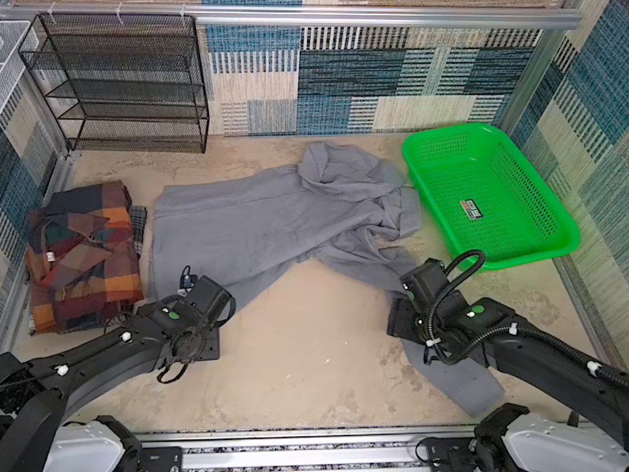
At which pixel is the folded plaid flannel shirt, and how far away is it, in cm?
(84, 243), 91.7 cm
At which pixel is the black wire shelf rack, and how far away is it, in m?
(109, 83), 1.132 m
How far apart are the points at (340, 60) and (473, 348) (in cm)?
72.0
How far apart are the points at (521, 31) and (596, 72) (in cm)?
19.4
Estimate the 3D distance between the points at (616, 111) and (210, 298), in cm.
82.6
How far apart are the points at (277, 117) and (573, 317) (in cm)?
79.5
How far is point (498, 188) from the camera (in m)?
1.109
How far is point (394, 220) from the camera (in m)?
1.008
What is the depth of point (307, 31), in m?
1.041
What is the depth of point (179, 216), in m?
1.075
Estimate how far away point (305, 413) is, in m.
0.810
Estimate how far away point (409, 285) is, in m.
0.705
